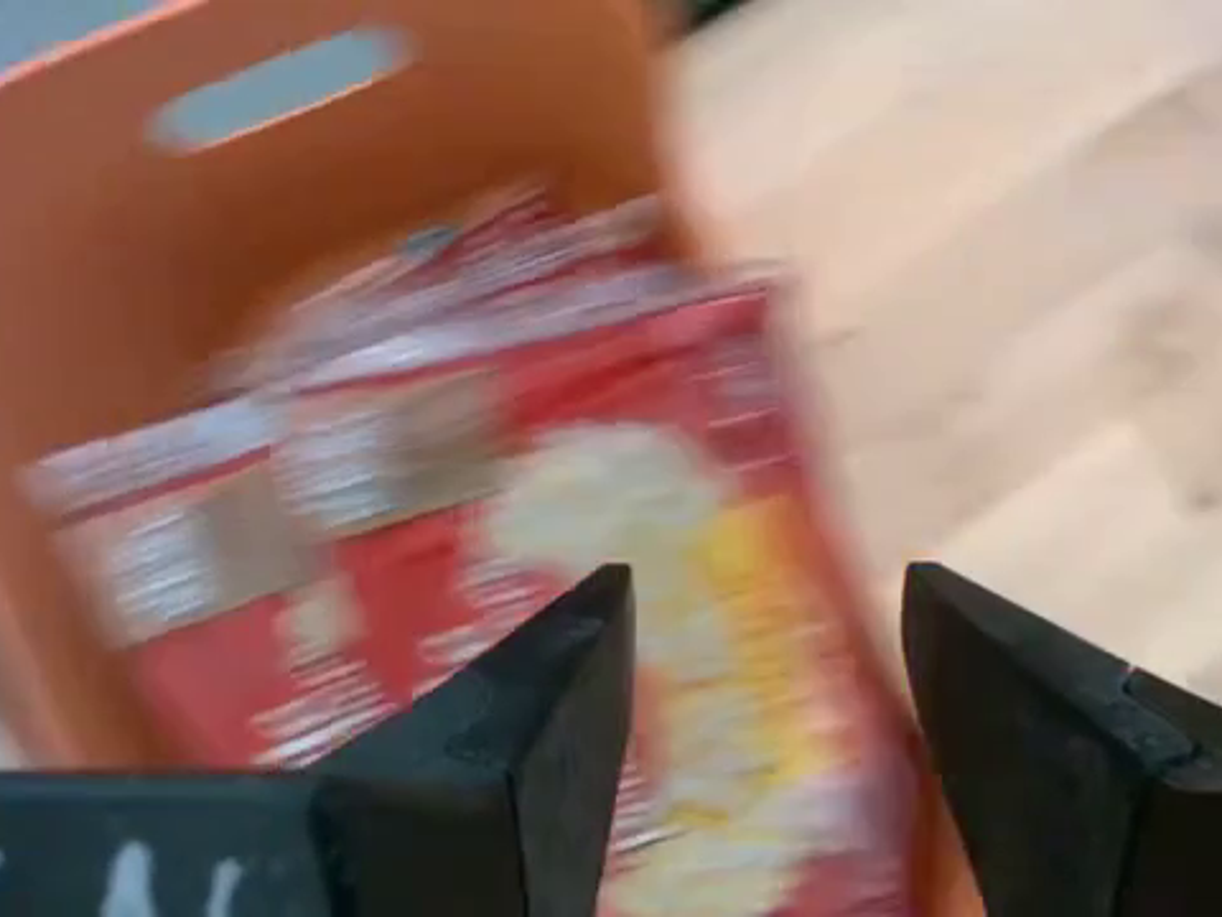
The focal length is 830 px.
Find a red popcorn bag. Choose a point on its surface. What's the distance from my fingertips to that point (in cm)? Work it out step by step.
Where the fingertips would meet: at (780, 610), depth ≈ 11.0 cm
Red popcorn bag: at (243, 635), depth ≈ 17.3 cm
Ahead = object depth - fingertip depth = 17.3 - 11.0 = 6.3 cm
Right of the fingertips ≈ -10.7 cm
Down from the fingertips ≈ 1.7 cm
Straight-line distance = sqrt(ahead^2 + right^2 + down^2) = sqrt(6.3^2 + (-10.7)^2 + 1.7^2) = 12.5 cm
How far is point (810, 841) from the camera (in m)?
0.18
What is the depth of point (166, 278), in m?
0.25
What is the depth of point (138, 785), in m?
0.04
